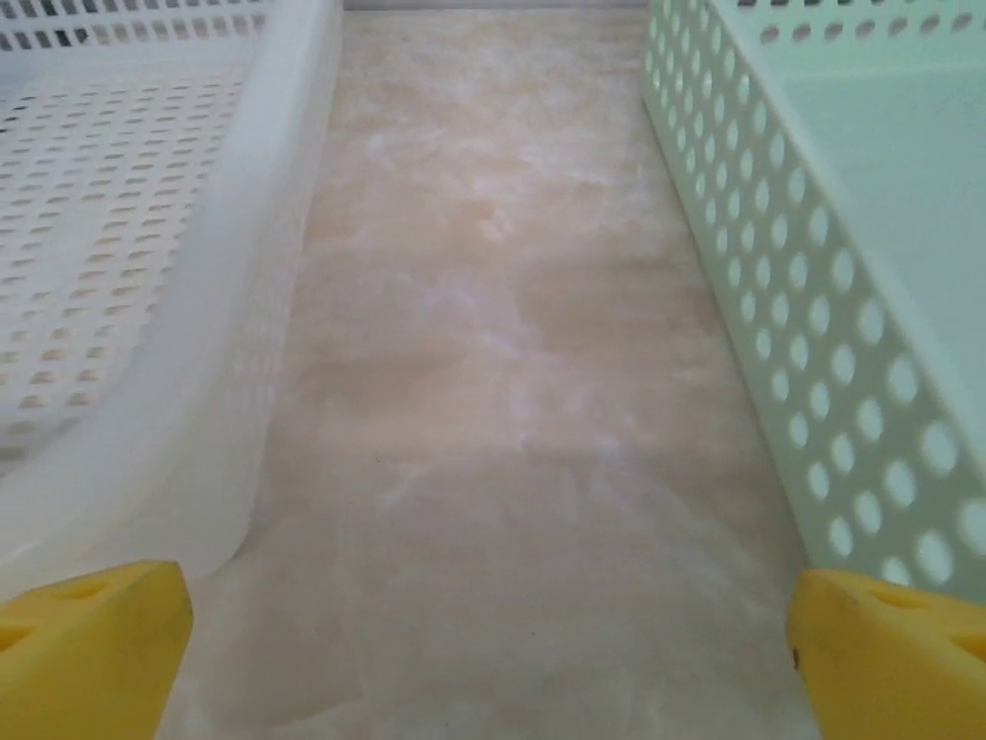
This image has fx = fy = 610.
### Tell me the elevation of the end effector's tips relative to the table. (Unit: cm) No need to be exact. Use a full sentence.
To bring its tips level with the table, the hand must descend 6 cm.

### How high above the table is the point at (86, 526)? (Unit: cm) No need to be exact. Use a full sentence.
Relative to the table, the height of the point at (86, 526) is 6 cm.

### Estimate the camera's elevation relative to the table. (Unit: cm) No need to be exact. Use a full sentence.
The lens's height over the table is 16 cm.

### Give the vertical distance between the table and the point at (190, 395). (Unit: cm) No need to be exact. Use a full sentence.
Measured up from the table, the point at (190, 395) is at 7 cm.

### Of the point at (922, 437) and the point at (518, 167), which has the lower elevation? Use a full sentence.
Of the point at (922, 437) and the point at (518, 167), the point at (518, 167) is lower.

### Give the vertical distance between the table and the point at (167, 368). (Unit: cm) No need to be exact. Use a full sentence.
The point at (167, 368) is 7 cm above the table.

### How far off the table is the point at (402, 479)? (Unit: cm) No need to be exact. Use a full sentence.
Measured up from the table, the point at (402, 479) is at 0 cm.

